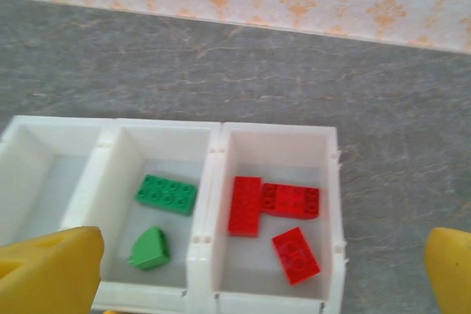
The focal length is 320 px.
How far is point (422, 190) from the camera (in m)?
0.37
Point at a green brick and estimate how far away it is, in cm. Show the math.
Pixel: (158, 192)
Edges: (162, 208), (170, 180)
Size in the image = √((170 − 162)² + (208 − 180)²) = 29 px
Physical size ≈ 3.2 cm
Distance from the camera = focal length × physical size / size in the image = 320 × 3.2 / 29 = 35.3 cm
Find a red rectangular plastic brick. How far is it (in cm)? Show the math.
Pixel: (299, 264)
Edges: (284, 233), (306, 278)
Size in the image = √((306 − 284)² + (278 − 233)²) = 50 px
Physical size ≈ 4.7 cm
Distance from the camera = focal length × physical size / size in the image = 320 × 4.7 / 50 = 30.1 cm
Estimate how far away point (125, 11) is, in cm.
60.1
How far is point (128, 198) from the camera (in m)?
0.37
